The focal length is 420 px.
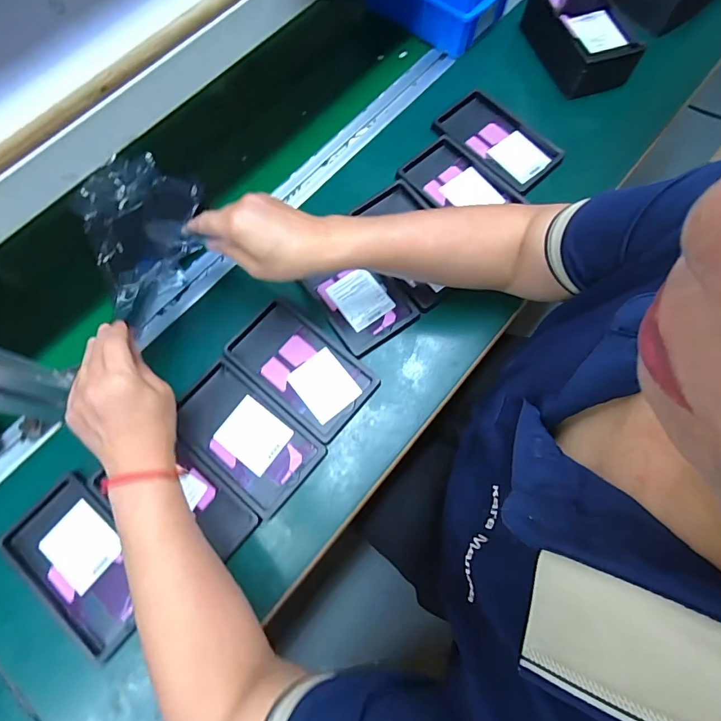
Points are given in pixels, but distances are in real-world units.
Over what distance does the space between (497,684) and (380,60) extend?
719 millimetres

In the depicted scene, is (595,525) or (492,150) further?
(492,150)

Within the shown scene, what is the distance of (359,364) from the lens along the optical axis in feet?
1.52

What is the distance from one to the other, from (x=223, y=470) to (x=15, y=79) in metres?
0.38

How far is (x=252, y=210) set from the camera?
352 millimetres

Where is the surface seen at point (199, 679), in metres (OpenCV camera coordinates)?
(-0.110, 0.218, 0.286)

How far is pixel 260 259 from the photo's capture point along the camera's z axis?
361 mm

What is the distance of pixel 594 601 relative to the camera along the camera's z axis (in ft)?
0.53

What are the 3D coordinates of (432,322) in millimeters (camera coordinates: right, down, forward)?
(84, -45, 488)

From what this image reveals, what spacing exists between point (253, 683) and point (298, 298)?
0.36 metres

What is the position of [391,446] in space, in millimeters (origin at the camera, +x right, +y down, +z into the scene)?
(33, 92, 450)

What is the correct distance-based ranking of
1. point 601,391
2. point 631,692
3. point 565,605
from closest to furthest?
point 631,692
point 565,605
point 601,391

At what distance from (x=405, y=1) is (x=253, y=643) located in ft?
2.56

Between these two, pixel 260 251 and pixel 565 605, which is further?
pixel 260 251

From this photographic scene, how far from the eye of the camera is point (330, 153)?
564mm

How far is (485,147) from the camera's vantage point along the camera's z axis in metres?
0.56

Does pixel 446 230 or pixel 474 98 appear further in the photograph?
pixel 474 98

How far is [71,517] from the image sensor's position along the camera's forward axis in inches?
16.52

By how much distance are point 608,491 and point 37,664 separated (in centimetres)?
51.6

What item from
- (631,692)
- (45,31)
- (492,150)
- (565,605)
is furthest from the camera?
(492,150)

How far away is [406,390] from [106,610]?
0.36 m

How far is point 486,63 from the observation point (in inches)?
23.91

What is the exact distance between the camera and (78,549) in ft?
1.35
